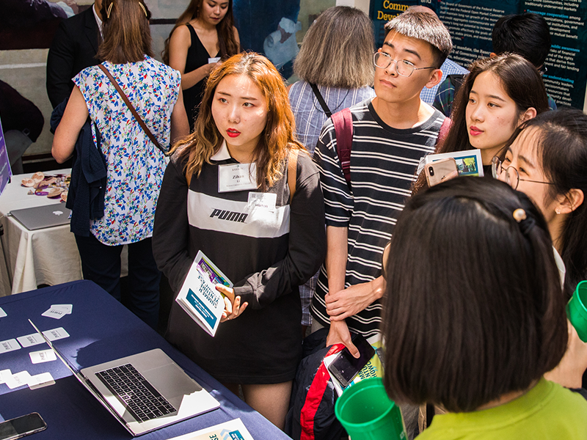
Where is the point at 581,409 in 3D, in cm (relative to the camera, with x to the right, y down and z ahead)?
(44, 29, 105)

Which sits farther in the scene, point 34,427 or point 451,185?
point 34,427

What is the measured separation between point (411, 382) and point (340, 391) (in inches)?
46.4

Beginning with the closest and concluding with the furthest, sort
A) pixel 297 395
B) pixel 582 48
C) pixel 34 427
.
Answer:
pixel 34 427, pixel 297 395, pixel 582 48

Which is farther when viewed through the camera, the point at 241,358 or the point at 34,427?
the point at 241,358

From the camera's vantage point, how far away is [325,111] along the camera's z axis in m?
3.20

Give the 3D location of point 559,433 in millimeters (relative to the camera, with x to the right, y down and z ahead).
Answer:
(387, 313, 1013)

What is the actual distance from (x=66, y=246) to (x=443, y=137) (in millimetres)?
2283

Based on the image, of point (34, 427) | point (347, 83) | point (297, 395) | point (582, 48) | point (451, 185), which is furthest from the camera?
point (582, 48)

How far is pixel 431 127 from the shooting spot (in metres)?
2.50

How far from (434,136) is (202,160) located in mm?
799

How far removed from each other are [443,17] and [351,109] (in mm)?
2938

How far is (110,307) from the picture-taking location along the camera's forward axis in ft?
9.05

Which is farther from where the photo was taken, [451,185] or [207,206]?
[207,206]

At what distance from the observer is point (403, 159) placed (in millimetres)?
2448

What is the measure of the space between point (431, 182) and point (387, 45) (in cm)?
70

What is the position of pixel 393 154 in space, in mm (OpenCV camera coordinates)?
(346, -227, 2460)

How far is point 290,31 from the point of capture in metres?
5.67

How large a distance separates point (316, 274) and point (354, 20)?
1147 mm

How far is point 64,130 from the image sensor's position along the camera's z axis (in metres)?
3.33

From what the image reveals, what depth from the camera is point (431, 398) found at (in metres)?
1.00

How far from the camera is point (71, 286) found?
2945 millimetres

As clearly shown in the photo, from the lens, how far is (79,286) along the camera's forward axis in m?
2.95
